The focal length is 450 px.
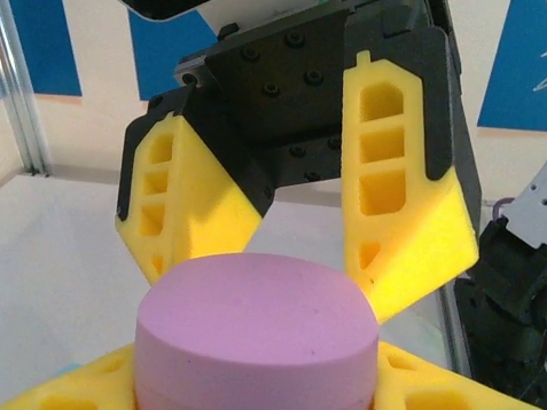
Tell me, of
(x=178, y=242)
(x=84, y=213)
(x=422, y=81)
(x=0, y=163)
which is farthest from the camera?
(x=0, y=163)

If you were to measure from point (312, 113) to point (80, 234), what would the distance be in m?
0.572

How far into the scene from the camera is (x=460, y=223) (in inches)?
4.05

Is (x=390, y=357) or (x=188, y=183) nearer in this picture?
(x=390, y=357)

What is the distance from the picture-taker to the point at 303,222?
679 mm

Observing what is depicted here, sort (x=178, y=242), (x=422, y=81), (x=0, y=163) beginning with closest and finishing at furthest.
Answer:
(x=422, y=81)
(x=178, y=242)
(x=0, y=163)

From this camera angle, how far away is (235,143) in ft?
0.560

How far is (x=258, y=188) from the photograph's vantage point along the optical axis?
0.598 feet

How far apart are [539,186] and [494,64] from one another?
0.307m

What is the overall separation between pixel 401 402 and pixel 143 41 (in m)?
0.733

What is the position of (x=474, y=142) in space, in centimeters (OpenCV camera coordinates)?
(30.2, -9.4, 69.4)

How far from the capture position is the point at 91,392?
67 millimetres

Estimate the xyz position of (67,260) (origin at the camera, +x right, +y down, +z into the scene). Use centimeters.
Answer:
(-27.9, 7.5, 59.5)

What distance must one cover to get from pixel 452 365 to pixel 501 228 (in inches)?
6.13

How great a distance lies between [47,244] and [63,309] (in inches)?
5.59

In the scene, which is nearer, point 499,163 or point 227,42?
point 227,42

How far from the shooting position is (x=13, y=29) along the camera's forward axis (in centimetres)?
72.3

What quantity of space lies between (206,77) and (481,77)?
58.9 cm

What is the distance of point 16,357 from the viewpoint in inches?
18.17

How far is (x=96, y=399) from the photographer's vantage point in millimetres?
66

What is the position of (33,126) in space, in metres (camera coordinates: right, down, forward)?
(-0.444, -0.145, 0.809)

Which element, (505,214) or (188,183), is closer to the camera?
(188,183)

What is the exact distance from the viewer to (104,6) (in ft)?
2.241
